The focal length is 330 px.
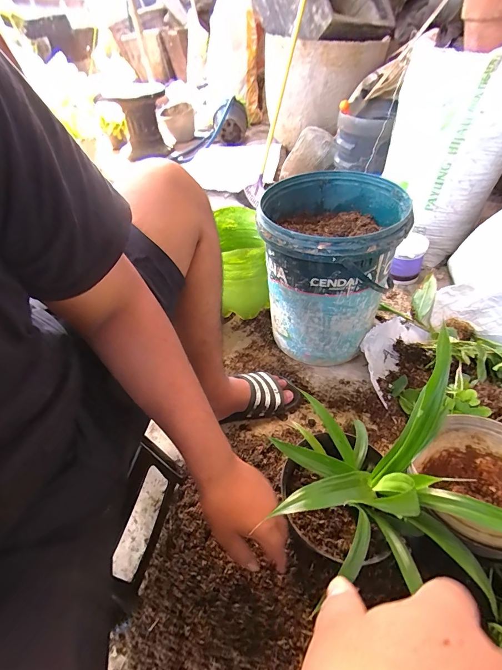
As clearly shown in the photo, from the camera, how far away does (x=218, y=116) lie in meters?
2.021

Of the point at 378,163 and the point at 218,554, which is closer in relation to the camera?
the point at 218,554

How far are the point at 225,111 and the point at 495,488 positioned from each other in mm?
2168

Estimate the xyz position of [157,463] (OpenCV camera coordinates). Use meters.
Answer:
(-0.162, 0.221, 0.576)

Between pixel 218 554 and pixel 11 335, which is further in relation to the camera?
pixel 218 554

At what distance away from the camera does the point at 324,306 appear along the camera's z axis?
0.701 meters

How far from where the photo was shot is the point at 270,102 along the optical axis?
1626 millimetres

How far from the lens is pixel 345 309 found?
711 mm

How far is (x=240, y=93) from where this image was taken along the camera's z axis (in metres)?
2.334

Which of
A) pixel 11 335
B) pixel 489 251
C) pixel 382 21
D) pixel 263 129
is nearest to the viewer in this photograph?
pixel 11 335

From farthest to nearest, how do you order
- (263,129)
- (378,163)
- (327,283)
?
(263,129)
(378,163)
(327,283)

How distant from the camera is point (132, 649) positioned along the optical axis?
503 mm

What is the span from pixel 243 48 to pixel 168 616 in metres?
2.937

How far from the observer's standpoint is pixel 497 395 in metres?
0.670

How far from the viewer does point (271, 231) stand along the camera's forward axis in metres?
0.646

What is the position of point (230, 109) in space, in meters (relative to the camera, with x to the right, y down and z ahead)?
(-0.118, -1.276, 1.881)

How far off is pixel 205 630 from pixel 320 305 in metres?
0.577

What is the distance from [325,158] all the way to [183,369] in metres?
1.359

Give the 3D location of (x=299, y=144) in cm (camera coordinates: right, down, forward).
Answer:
(21.3, -83.5, 145.6)

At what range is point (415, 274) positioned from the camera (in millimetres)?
1021

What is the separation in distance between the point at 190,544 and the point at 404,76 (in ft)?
4.722

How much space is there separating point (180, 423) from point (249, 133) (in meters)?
2.411

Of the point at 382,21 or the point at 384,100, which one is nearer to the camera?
the point at 384,100
